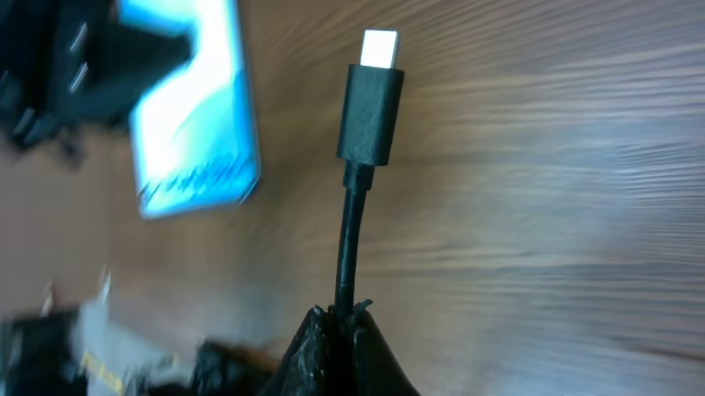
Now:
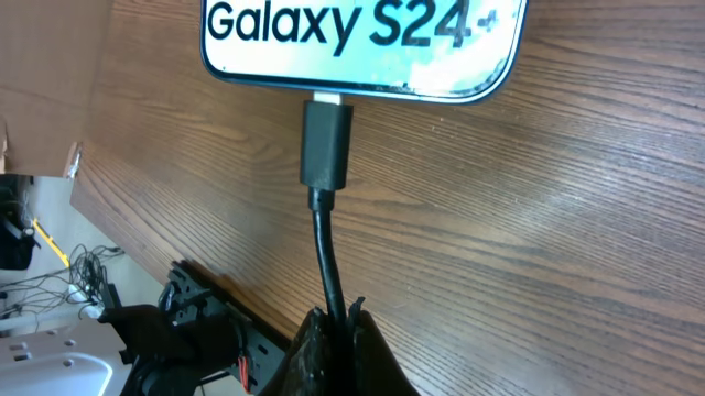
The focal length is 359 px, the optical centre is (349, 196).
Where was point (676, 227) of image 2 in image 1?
[533, 196]
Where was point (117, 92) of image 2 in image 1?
[129, 215]
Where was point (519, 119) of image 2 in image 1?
[410, 150]
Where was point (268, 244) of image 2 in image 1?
[266, 303]
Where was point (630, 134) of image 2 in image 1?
[482, 139]
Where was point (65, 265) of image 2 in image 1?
[120, 389]
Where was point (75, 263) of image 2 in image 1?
[129, 383]
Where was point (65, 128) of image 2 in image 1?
[94, 256]
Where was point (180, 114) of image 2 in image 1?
[179, 218]
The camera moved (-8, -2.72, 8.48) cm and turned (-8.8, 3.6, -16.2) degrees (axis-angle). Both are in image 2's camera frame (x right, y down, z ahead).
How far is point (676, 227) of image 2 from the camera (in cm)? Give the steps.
Match in image 1: (533, 196)
Lens distortion: small
Without the rotation = (533, 196) rotated by (8.8, -3.6, 16.2) degrees = (506, 189)
Parallax in x = 506 - 676 = -170 px
Pixels from centre = 506 - 349 = 157 px
Depth = (focal length * move right - pixels from centre * move ahead) / parallax = (359 * (-8) - 157 * 8.48) / (-170) = (-2872 - 1331.36) / (-170) = -4203.36 / (-170) = 24.7 cm
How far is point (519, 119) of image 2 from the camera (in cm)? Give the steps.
Match in image 1: (410, 150)
Lens distortion: small
Without the rotation = (410, 150) rotated by (8.8, -3.6, 16.2) degrees = (407, 110)
Parallax in x = 407 - 519 = -112 px
Pixels from centre = 407 - 349 = 58 px
Depth = (focal length * move right - pixels from centre * move ahead) / parallax = (359 * (-8) - 58 * 8.48) / (-112) = (-2872 - 491.84) / (-112) = -3363.84 / (-112) = 30.0 cm
